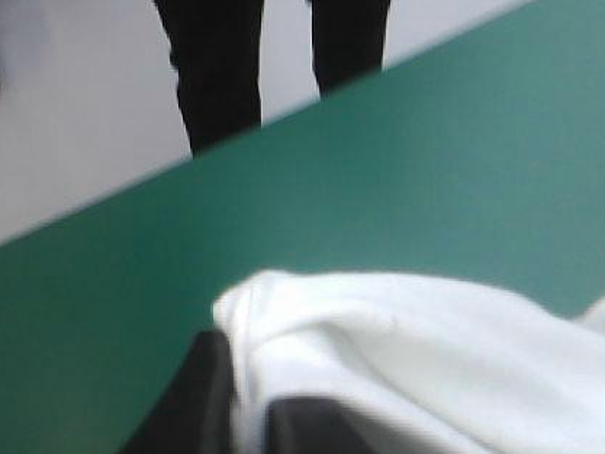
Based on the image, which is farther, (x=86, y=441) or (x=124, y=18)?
(x=124, y=18)

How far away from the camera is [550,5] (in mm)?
644

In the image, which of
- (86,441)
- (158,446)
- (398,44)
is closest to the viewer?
(158,446)

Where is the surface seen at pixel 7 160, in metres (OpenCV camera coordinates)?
(-0.832, -0.188, 1.969)

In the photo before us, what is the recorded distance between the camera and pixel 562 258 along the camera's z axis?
1.715 feet

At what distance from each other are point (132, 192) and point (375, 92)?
9.33 inches

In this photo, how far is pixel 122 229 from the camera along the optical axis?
0.63 m

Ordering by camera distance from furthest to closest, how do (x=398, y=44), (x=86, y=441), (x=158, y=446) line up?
(x=398, y=44)
(x=86, y=441)
(x=158, y=446)

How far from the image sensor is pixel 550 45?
0.62 m

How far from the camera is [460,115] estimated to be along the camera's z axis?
0.61m

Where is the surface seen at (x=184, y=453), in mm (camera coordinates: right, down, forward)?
(-13, 25, 80)

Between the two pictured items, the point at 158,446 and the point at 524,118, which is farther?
the point at 524,118

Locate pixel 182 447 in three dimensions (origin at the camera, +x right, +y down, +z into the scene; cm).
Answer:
(-1.4, 2.5, 8.2)

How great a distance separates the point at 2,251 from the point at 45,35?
1.78 metres

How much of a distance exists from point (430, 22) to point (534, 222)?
51.05 inches

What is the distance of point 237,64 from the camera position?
42.15 inches

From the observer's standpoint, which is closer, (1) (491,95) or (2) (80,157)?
(1) (491,95)

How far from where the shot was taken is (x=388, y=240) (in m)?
0.56

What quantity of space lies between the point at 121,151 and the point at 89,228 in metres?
1.28

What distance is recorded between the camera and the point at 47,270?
2.051ft

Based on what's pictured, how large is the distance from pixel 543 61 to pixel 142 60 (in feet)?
5.27

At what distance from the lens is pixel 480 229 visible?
549 millimetres

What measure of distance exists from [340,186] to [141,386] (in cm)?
22.5
